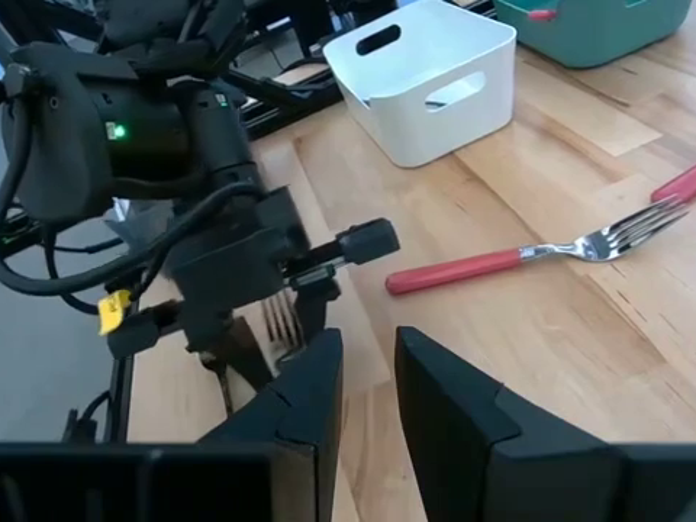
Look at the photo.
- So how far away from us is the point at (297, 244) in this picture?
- 24.5 cm
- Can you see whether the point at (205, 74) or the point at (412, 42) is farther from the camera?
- the point at (412, 42)
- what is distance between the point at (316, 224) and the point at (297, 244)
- 20.3 cm
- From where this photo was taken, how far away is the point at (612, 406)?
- 25.0 cm
